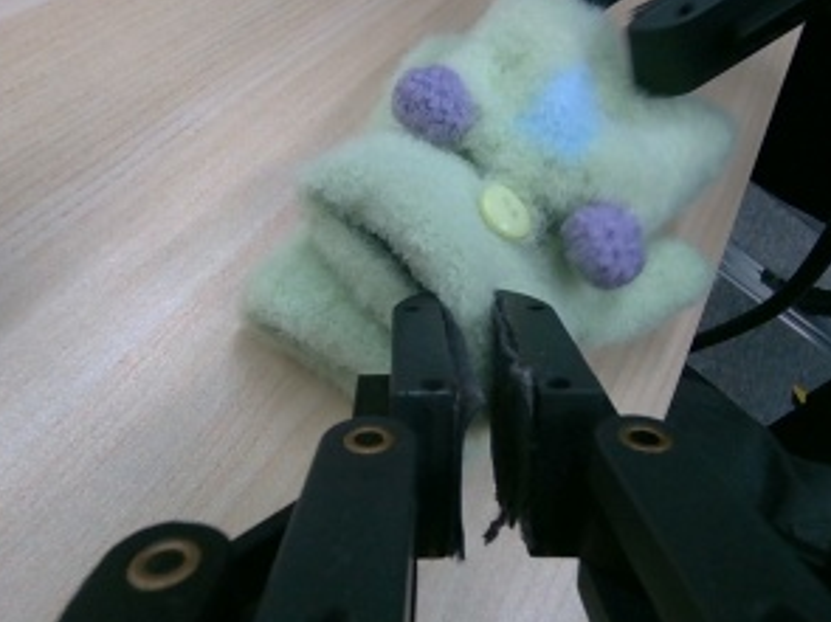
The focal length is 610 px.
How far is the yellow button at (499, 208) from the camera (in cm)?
11.4
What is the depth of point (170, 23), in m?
0.163
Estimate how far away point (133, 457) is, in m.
0.112
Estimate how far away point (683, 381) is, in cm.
28.6
